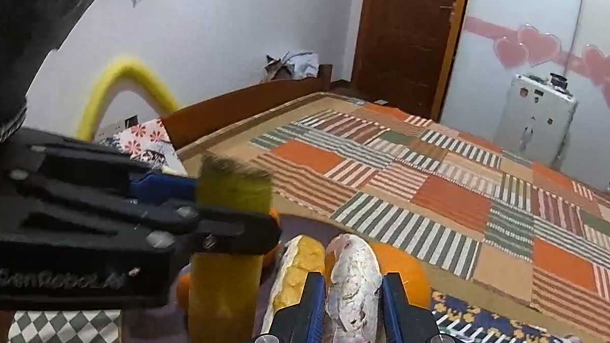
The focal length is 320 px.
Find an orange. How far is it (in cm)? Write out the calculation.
Position in the image: (391, 258)
Edges: (377, 243), (430, 299)
Size in the image = √((430 − 377)² + (299 − 243)²) = 77 px
Physical size ≈ 4.5 cm
Depth = focal length × physical size ÷ size in the image = 320 × 4.5 ÷ 77 = 18.7 cm
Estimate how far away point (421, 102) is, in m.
2.518
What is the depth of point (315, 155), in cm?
81.8
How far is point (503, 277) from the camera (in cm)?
52.9
